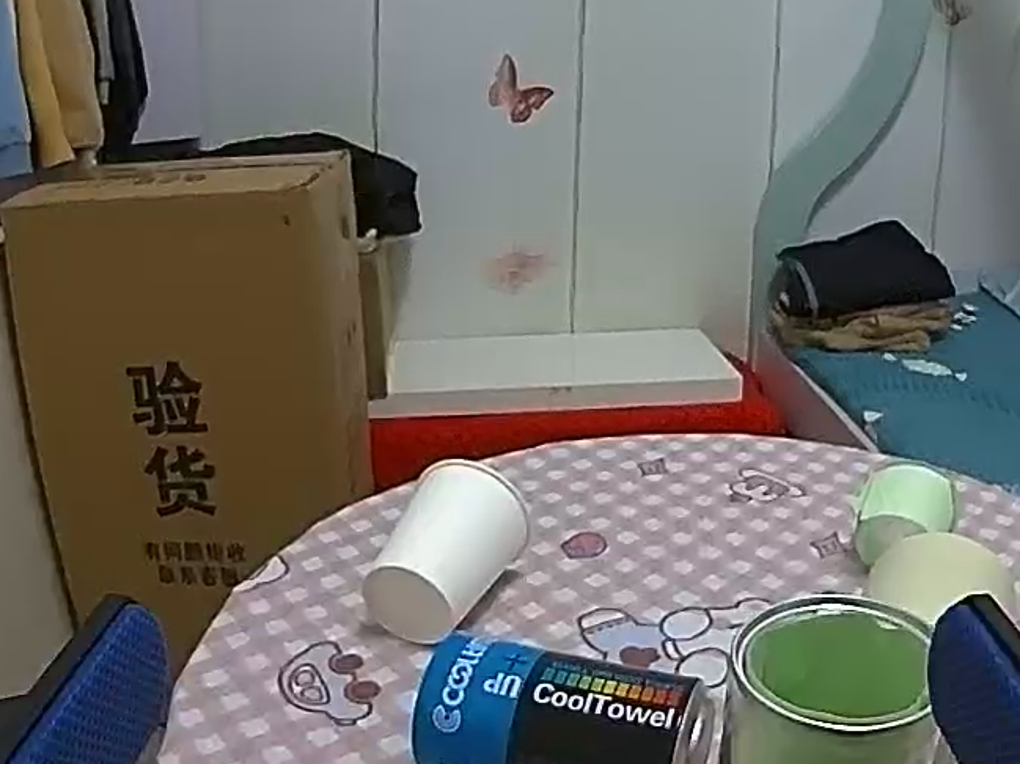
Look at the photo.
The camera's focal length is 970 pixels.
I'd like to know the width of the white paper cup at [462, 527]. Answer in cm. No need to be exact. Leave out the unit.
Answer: 6
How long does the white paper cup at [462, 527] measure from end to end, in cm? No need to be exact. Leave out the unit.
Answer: 11
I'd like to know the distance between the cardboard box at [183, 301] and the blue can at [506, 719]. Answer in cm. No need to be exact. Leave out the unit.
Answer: 92
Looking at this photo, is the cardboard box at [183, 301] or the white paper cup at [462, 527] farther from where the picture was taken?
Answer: cardboard box
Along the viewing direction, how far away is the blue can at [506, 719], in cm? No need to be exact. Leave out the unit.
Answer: 35
